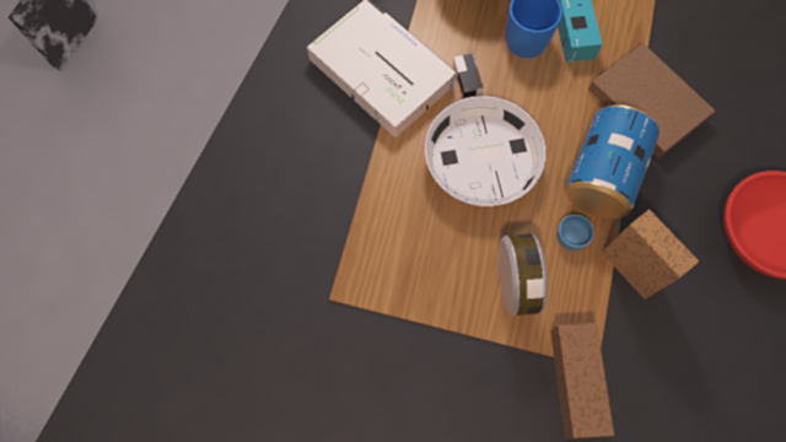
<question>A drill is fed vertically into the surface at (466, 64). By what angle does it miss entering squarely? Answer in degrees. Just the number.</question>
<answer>0</answer>
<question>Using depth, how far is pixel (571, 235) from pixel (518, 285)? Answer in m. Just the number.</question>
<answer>0.135</answer>
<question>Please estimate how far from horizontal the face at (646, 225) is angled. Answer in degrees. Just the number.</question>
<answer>0</answer>
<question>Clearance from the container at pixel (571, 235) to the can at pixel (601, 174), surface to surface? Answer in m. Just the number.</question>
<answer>0.012</answer>
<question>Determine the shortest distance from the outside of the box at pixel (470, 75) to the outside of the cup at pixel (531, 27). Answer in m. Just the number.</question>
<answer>0.047</answer>
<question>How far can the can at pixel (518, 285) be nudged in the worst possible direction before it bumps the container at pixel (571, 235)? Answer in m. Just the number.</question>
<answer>0.040</answer>
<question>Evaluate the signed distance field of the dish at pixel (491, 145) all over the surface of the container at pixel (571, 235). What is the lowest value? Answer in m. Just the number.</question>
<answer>0.051</answer>
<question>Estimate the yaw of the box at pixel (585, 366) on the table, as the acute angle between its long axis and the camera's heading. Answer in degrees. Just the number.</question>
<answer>2</answer>
